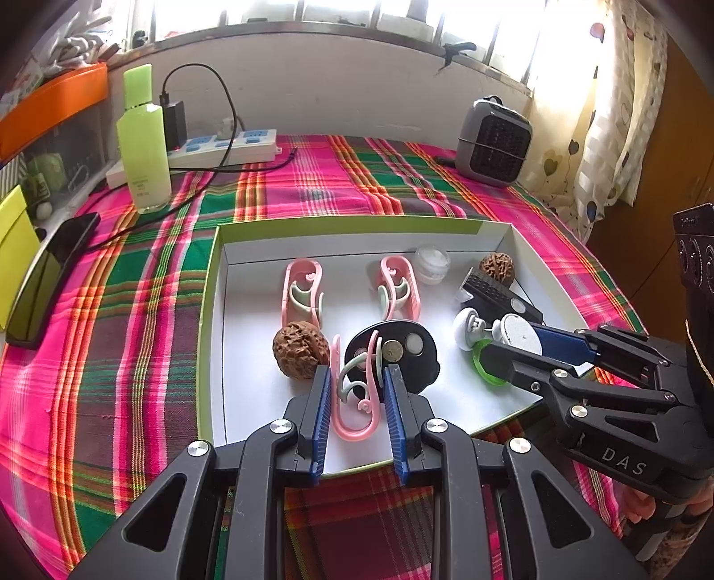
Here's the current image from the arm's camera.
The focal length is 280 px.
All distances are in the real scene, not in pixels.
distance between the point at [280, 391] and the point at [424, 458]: 8 centimetres
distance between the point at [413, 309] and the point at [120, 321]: 20 centimetres
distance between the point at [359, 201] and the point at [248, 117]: 35 centimetres
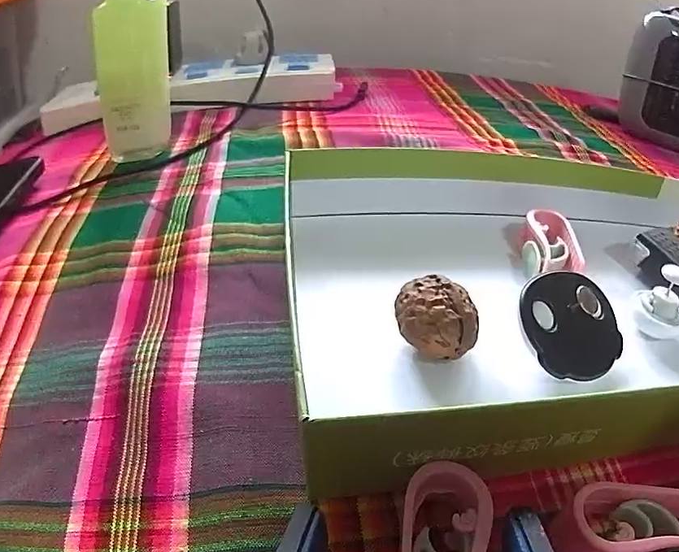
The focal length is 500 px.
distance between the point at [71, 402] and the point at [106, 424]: 2 centimetres
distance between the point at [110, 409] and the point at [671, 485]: 19 centimetres
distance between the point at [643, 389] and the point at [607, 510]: 3 centimetres
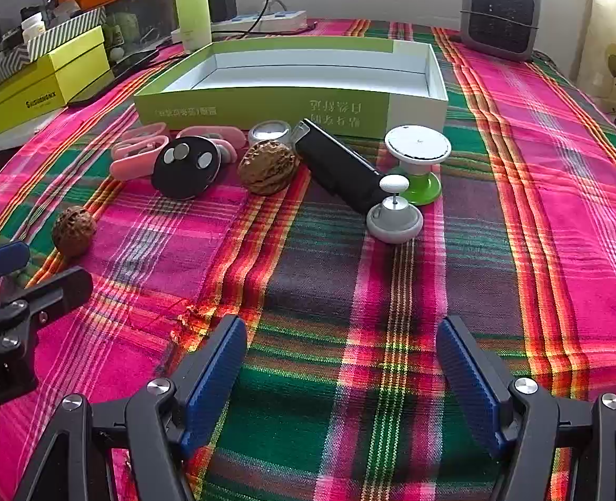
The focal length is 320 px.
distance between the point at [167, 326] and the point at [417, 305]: 11 centimetres
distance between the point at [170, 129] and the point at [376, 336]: 22 centimetres
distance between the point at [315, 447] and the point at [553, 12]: 83 centimetres
